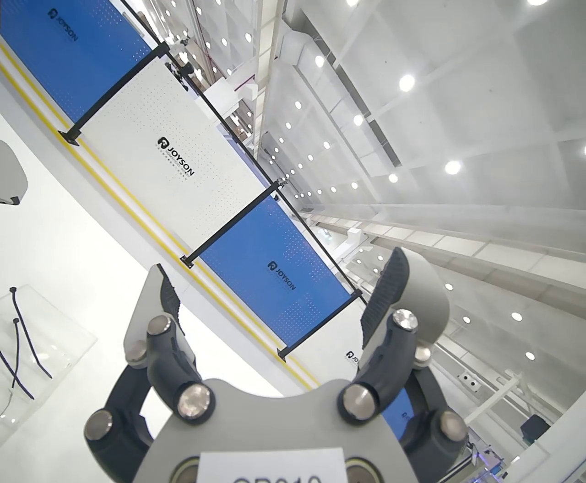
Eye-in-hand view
Q1. Tell me the distance between the camera and pixel (500, 213). Give it in m.
A1. 3.72 m

Q2. how far is pixel (73, 319) from pixel (100, 142) in real life
Give it in m.
A2. 1.71 m

Q3. For this image, determine the depth of pixel (440, 229). Give it in m.
A3. 4.98 m

Q4. I want to know how far pixel (100, 99) is from the camera. Give it in m.
A4. 1.38 m

Q5. Tell me the distance between the camera and pixel (73, 319). Give it in m.
A5. 0.28 m

Q6. Pixel (74, 256) or pixel (186, 167), farther from camera?
A6. pixel (186, 167)

Q7. Give me the range from the camera to pixel (100, 142). Give it in m.
A7. 1.45 m

